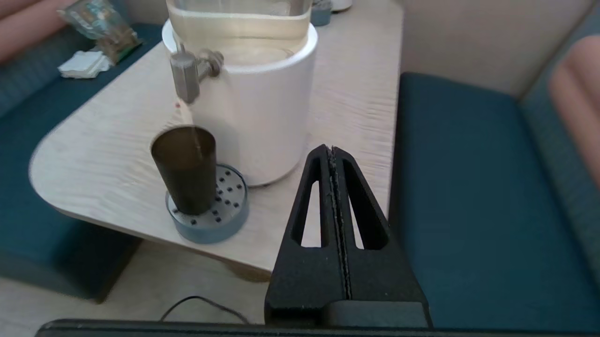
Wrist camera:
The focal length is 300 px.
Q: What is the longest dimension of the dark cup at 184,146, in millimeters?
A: 122 mm
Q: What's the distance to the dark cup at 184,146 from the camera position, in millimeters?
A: 392 mm
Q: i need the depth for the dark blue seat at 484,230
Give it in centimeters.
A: 87.2 cm
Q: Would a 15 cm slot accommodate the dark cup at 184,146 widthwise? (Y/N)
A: Y
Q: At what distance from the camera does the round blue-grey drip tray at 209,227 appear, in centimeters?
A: 42.5 cm
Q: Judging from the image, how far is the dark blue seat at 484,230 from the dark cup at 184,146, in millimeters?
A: 863 mm
